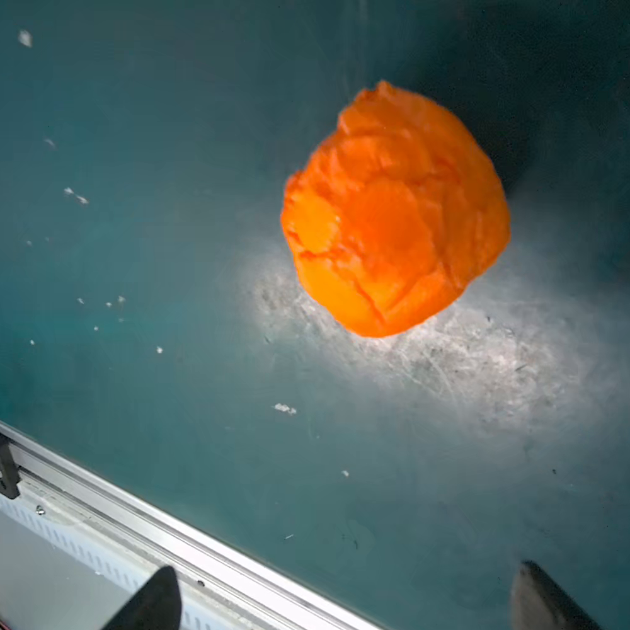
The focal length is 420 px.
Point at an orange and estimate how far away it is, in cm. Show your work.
Location: (396, 206)
Endpoints: (310, 294), (470, 133)
Span in pixels = √((470 - 310)² + (294 - 133)²) = 227 px
Actual span ≈ 5.6 cm
Depth = focal length × actual span / span in pixels = 420 × 5.6 / 227 = 10.4 cm
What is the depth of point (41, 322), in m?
0.272
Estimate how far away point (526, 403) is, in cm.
16.0
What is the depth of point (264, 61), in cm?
14.9
